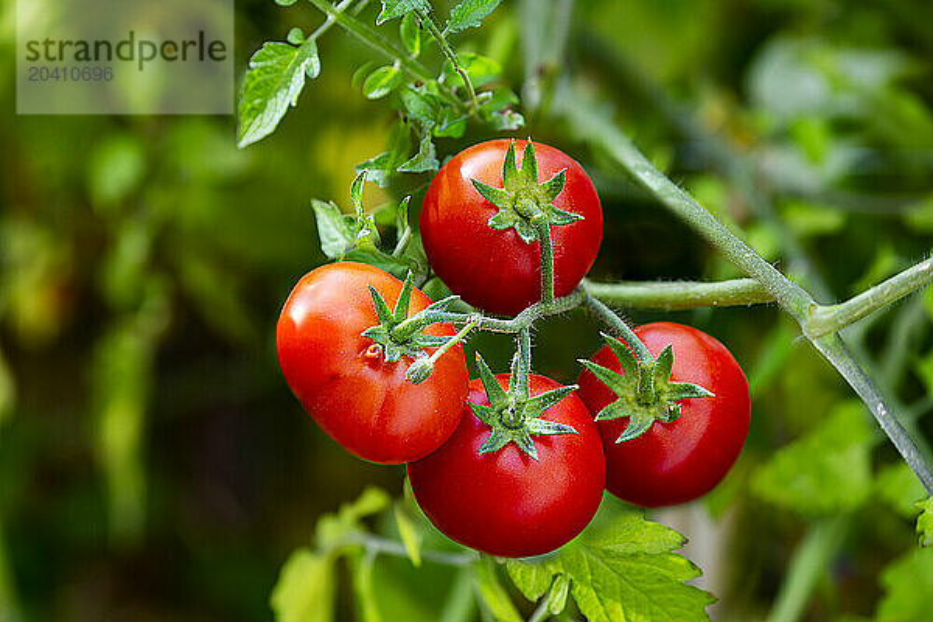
Camera distance of the spot at [498, 108], in m? Number only. 0.450
In this picture, how far from the camera is the spot at [824, 453], in m? Number only. 0.571
Where along the depth axis is the thick stem at pixel [686, 207], counting from the camera, in m? Number only. 0.416
